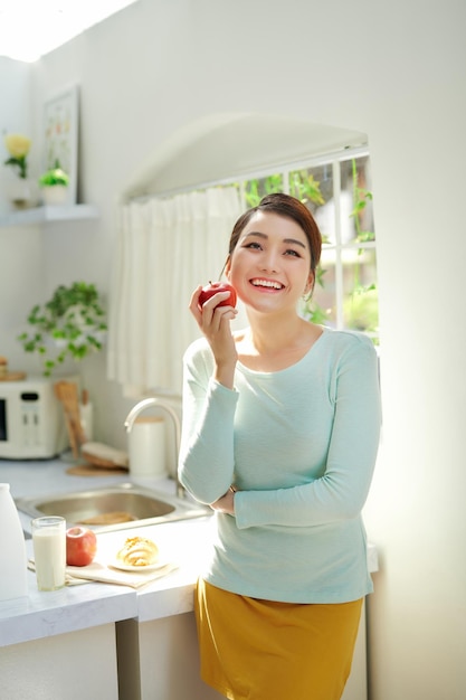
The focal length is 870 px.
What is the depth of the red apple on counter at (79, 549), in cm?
208.2
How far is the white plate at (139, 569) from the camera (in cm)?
204.1
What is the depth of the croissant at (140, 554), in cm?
208.8
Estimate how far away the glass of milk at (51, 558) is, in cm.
192.0
